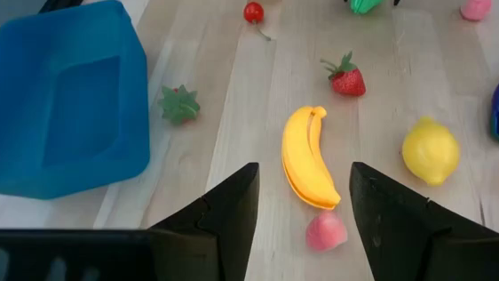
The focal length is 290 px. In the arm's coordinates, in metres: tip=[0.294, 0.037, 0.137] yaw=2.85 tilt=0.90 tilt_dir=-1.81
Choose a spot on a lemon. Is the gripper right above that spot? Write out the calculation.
Lemon: pixel (431, 146)
Spot straight below the gripper: (305, 239)
Error right in the image ≈ 0.102 m
Error up in the image ≈ 0.065 m
Image right, in the arm's axes = (cos(yaw), sin(yaw)) = (cos(2.85), sin(2.85)) = (-0.958, 0.287)
Image up, in the arm's axes = (-sin(yaw), cos(yaw)) = (-0.287, -0.958)
Move = error right × image right + error up × image up = 0.102 × (-0.958, 0.287) + 0.065 × (-0.287, -0.958) = (-0.116, -0.033) m
Goal = tip + move = (0.294, 0.037) + (-0.116, -0.033) = (0.178, 0.004) m
Length of the move = √((-0.116)² + (-0.033)²) = 0.121 m
Lined up (within 0.02 m)? 0.121 ≥ 0.02, so no
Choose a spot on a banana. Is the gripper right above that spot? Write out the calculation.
Banana: pixel (308, 176)
Spot straight below the gripper: (305, 239)
Error right in the image ≈ 0.004 m
Error up in the image ≈ 0.045 m
Image right, in the arm's axes = (cos(yaw), sin(yaw)) = (cos(2.85), sin(2.85)) = (-0.958, 0.287)
Image up, in the arm's axes = (-sin(yaw), cos(yaw)) = (-0.287, -0.958)
Move = error right × image right + error up × image up = 0.004 × (-0.958, 0.287) + 0.045 × (-0.287, -0.958) = (-0.017, -0.042) m
Goal = tip + move = (0.294, 0.037) + (-0.017, -0.042) = (0.277, -0.005) m
Length of the move = √((-0.017)² + (-0.042)²) = 0.045 m
Lined up (within 0.02 m)? 0.045 ≥ 0.02, so no
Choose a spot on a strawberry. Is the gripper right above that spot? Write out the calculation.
Strawberry: pixel (345, 77)
Spot straight below the gripper: (305, 239)
Error right in the image ≈ 0.045 m
Error up in the image ≈ 0.148 m
Image right, in the arm's axes = (cos(yaw), sin(yaw)) = (cos(2.85), sin(2.85)) = (-0.958, 0.287)
Image up, in the arm's axes = (-sin(yaw), cos(yaw)) = (-0.287, -0.958)
Move = error right × image right + error up × image up = 0.045 × (-0.958, 0.287) + 0.148 × (-0.287, -0.958) = (-0.086, -0.129) m
Goal = tip + move = (0.294, 0.037) + (-0.086, -0.129) = (0.208, -0.092) m
Length of the move = √((-0.086)² + (-0.129)²) = 0.155 m
Lined up (within 0.02 m)? 0.155 ≥ 0.02, so no
